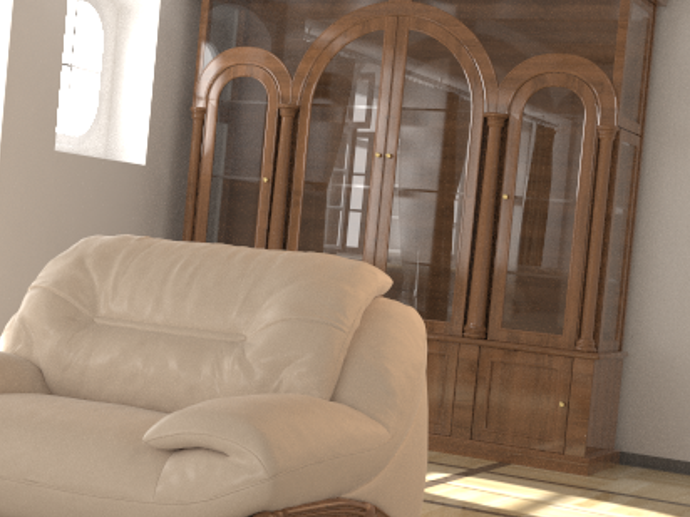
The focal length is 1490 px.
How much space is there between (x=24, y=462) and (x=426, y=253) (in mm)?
4081

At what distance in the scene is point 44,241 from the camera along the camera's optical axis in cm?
685

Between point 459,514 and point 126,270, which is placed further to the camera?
point 459,514

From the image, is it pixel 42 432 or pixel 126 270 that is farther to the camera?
pixel 126 270

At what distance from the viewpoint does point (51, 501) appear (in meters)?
3.25

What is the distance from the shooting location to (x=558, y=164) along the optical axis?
694 cm

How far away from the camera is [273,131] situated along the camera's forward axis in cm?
754

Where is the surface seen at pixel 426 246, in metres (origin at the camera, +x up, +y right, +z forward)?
(0.06, 0.38, 7.19)

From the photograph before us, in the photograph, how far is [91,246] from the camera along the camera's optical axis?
412 cm

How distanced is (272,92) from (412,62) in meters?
0.77

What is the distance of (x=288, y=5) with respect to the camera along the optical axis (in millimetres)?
7539

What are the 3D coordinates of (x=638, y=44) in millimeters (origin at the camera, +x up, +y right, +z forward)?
(995, 1355, 7076)

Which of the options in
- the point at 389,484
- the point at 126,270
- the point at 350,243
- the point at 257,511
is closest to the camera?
the point at 257,511

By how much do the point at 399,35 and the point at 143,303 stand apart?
3661 millimetres

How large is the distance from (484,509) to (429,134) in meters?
2.24

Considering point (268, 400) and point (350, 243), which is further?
point (350, 243)

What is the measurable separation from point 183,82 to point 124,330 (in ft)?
13.6

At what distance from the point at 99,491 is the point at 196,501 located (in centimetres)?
25

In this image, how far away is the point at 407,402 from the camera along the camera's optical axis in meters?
3.75

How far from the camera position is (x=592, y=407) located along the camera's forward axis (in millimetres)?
6819

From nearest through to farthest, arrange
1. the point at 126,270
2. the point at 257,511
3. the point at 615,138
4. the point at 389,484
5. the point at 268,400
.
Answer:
the point at 257,511 < the point at 268,400 < the point at 389,484 < the point at 126,270 < the point at 615,138

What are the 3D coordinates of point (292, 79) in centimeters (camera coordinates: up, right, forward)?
(90, -27, 751)

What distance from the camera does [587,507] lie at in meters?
5.87
